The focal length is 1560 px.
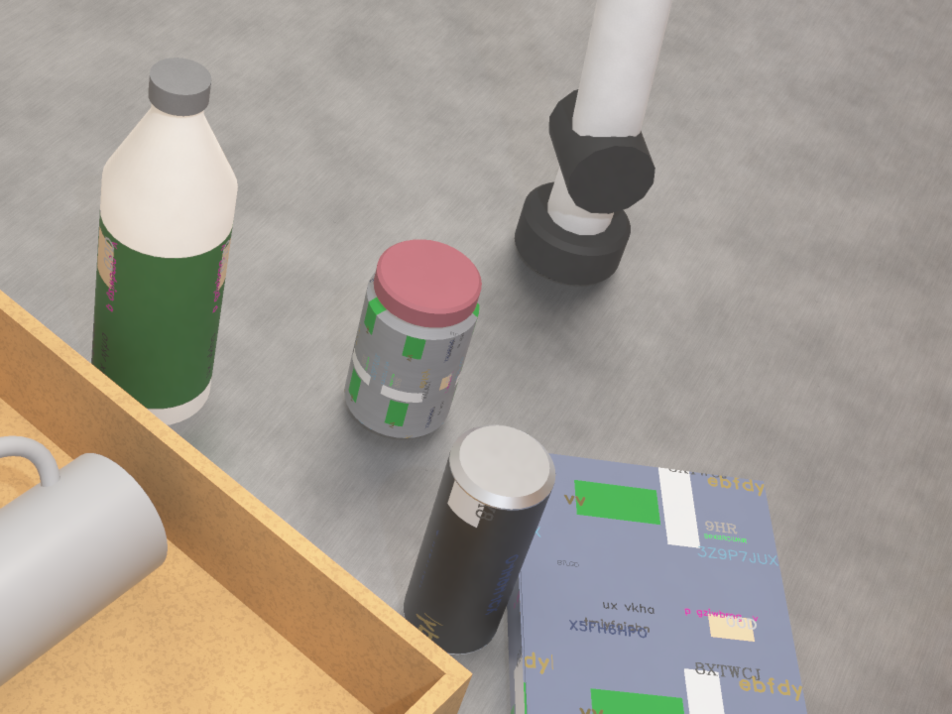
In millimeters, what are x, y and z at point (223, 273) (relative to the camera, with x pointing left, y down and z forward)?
(137, -46, 846)

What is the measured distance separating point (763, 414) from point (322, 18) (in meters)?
0.476

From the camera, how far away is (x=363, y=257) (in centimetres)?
103.5

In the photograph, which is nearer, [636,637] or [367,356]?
[636,637]

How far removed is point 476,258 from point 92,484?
0.370 m

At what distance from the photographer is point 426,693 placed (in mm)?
725

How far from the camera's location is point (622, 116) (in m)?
0.975

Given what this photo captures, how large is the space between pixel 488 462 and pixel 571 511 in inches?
5.59

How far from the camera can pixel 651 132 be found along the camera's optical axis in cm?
120.4

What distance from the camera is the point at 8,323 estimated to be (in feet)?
2.744

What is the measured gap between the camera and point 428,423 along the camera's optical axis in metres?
0.923

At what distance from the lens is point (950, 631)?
36.18 inches

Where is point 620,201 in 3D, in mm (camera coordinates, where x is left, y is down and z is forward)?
(-94, -101, 1015)

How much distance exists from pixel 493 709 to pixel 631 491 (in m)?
0.159

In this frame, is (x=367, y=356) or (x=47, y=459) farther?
(x=367, y=356)

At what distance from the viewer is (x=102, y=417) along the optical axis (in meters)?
0.822

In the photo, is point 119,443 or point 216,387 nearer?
point 119,443

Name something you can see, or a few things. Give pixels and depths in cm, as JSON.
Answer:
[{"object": "bottle", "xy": [165, 248], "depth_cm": 79.9}, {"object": "jar", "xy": [413, 338], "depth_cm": 86.5}]
